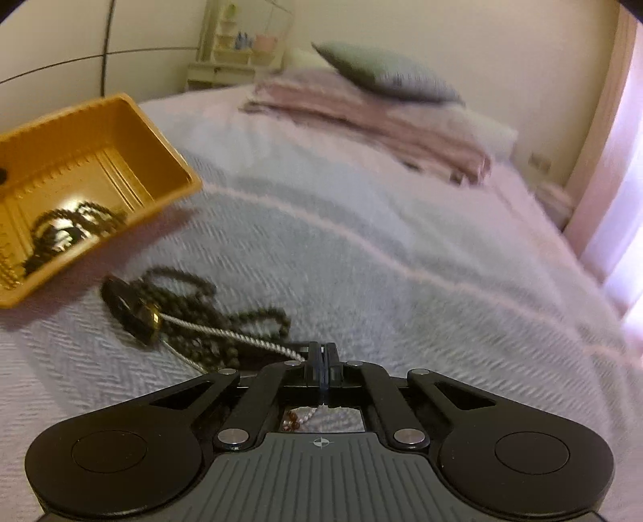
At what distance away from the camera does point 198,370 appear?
20.0cm

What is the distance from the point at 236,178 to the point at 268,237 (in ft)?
0.54

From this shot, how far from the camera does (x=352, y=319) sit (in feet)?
0.86

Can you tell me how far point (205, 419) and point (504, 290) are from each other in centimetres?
39.1

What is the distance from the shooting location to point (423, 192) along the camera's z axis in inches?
23.13

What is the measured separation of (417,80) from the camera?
2.320 ft

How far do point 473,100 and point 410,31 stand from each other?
1.965 ft

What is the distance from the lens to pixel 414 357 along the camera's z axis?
0.25 metres

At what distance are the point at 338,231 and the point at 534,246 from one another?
1.632 feet

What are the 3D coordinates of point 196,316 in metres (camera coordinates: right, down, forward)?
(-0.096, 0.030, 0.220)

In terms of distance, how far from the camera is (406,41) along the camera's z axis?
1380 mm

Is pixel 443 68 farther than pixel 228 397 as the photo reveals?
Yes

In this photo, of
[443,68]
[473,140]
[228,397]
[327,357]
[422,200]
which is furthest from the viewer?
[443,68]

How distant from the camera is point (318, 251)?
316mm

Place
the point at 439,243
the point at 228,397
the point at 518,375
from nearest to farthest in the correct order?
the point at 228,397, the point at 518,375, the point at 439,243

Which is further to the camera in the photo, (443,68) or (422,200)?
(443,68)

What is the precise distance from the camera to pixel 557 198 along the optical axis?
1248 mm

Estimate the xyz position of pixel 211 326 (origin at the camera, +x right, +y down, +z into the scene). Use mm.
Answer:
(-81, 37, 213)

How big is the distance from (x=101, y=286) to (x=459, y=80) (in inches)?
79.54

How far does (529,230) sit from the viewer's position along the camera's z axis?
0.62m

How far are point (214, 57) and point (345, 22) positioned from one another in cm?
97.9

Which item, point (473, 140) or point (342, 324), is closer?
point (342, 324)

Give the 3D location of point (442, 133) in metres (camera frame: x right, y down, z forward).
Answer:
(0.337, -0.395, 0.706)
